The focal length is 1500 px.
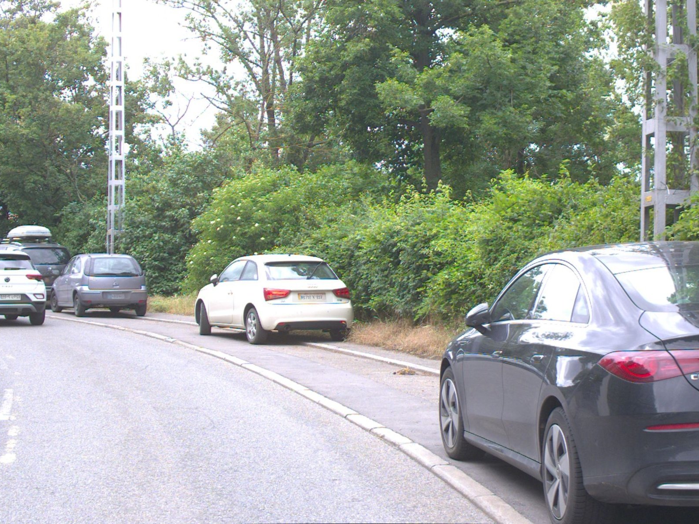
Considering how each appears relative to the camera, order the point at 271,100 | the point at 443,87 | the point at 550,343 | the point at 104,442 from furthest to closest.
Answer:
the point at 271,100 → the point at 443,87 → the point at 104,442 → the point at 550,343

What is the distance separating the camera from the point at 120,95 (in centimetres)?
4269

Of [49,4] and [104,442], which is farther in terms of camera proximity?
[49,4]

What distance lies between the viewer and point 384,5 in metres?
28.2

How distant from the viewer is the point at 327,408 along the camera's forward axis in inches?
568

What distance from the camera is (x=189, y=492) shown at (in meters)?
9.41

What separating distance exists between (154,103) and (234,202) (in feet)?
40.3

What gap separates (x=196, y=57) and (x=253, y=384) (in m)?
34.5

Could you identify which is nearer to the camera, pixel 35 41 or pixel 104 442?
pixel 104 442

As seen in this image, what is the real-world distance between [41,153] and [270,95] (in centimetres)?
805

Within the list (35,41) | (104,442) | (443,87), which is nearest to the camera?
(104,442)

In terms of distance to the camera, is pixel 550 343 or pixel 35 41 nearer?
pixel 550 343

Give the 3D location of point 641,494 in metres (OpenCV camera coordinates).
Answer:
(1.34, 1.06, 6.83)

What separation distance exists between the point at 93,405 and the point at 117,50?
109ft

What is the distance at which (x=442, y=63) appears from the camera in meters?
31.0

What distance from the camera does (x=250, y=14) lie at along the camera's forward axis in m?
45.1

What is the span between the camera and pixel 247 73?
42757 mm

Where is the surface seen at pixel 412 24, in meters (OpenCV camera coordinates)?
(1.24, -4.65, 29.44)

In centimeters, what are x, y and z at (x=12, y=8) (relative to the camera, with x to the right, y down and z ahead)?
(-1105, -826, 4903)

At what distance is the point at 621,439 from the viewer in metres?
6.87

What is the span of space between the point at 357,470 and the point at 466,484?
1.12 metres

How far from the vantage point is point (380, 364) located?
1971 centimetres

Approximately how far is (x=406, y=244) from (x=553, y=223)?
18.9 ft
